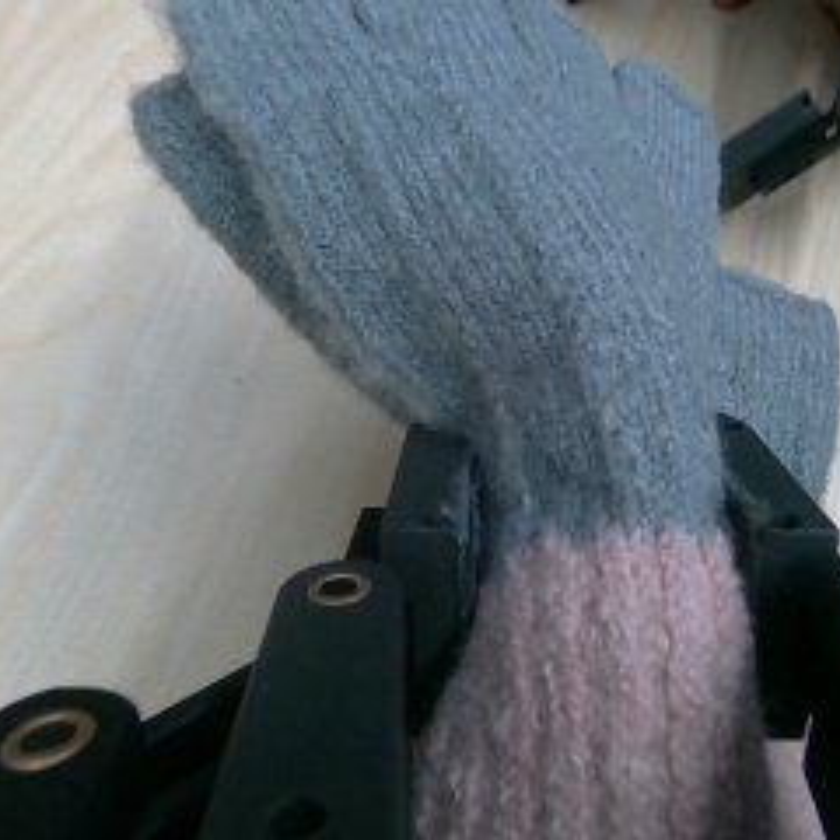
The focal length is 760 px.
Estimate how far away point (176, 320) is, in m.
0.179
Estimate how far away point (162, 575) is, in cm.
15.7
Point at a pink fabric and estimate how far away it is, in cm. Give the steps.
Position in the image: (593, 740)
Edges: (449, 686), (754, 686)
Apparent span = 754 - 449 = 305 px
Physical span ≈ 3.2 cm
Depth = focal length · physical span / apparent span = 760 · 3.2 / 305 = 8.0 cm
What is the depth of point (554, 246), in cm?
8.8
